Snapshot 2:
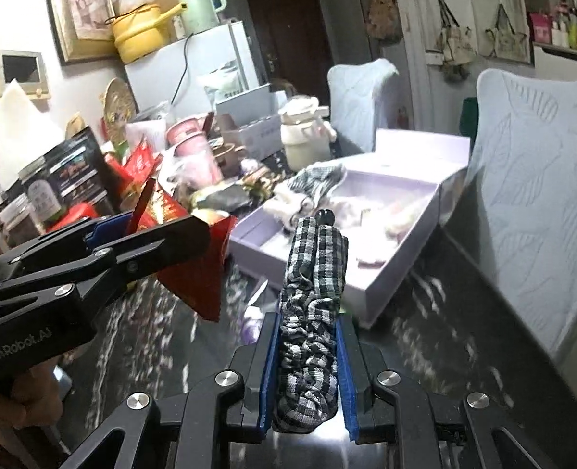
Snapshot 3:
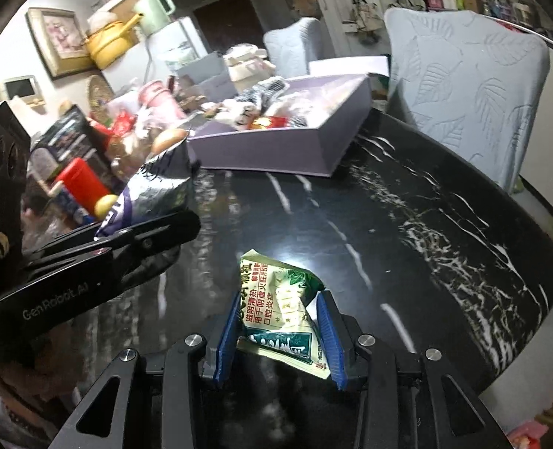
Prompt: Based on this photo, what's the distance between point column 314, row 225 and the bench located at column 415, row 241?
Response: Approx. 3 in

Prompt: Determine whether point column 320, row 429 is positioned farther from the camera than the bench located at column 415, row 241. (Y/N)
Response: N

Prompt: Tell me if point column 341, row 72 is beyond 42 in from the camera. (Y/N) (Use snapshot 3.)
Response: N

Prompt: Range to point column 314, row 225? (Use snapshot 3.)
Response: Approx. 8 in

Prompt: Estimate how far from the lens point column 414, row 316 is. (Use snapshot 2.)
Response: Approx. 11 in

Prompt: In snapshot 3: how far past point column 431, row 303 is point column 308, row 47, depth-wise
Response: Approx. 14 in

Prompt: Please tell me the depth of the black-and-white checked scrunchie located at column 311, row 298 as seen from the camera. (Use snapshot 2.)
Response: Approx. 5 in

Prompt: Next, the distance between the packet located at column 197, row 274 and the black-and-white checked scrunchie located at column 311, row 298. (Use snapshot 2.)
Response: Approx. 2 in

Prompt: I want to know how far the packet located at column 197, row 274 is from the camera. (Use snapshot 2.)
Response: Approx. 5 in

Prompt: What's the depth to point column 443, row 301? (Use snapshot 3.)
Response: Approx. 5 in

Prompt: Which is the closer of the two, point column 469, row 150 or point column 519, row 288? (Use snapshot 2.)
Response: Point column 519, row 288

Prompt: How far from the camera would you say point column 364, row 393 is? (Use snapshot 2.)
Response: Approx. 3 in

